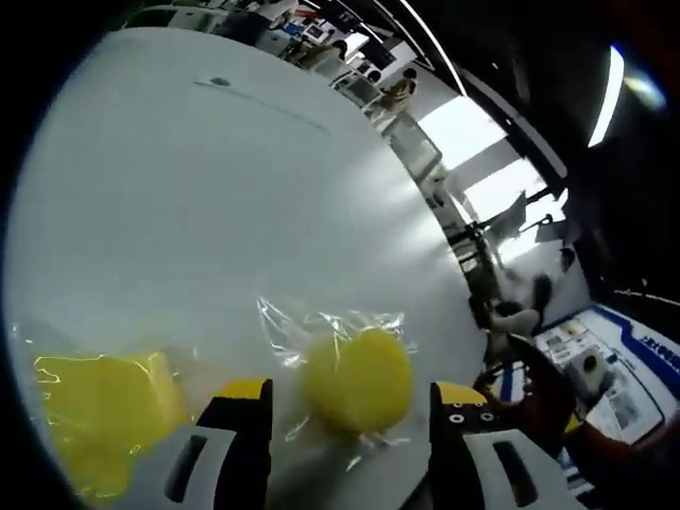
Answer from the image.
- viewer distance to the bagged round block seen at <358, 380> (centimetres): 13.0
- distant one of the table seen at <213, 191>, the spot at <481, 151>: spot at <481, 151>
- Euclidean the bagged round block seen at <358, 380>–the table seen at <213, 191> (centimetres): 17.6
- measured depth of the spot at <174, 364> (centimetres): 8.6
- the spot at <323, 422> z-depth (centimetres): 13.7
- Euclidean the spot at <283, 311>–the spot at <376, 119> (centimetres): 302.2
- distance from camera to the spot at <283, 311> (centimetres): 15.6
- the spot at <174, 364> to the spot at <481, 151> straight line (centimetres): 450.0
